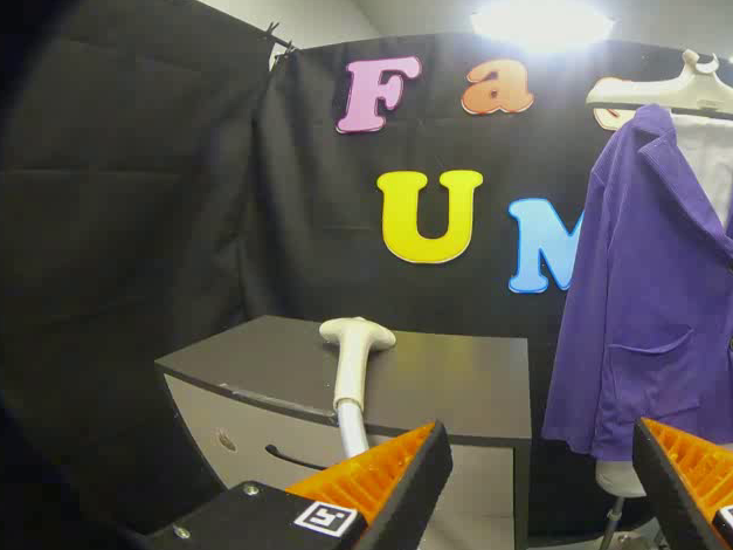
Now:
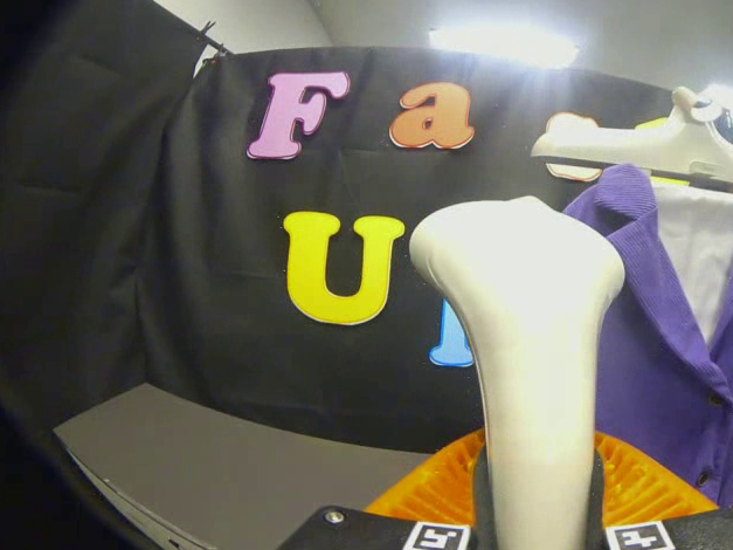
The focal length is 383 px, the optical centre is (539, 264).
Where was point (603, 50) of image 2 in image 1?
[634, 23]
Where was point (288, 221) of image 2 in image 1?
[381, 181]
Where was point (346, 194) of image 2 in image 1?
[430, 155]
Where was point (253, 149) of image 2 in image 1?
[341, 125]
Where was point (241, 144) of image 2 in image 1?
[329, 122]
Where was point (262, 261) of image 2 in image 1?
[358, 216]
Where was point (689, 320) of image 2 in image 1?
[706, 203]
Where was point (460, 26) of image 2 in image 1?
[499, 10]
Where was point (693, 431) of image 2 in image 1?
[720, 298]
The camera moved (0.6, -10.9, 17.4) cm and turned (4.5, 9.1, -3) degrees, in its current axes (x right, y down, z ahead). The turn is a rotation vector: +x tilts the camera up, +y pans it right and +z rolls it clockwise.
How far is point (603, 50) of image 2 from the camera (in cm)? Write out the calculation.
Same point in image 1: (634, 23)
Lens distortion: too large to triangulate
Depth by eye ~ 221.6 cm
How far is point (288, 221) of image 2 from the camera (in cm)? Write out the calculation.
Same point in image 1: (381, 181)
Lens distortion: too large to triangulate
Depth by eye ~ 78.7 cm
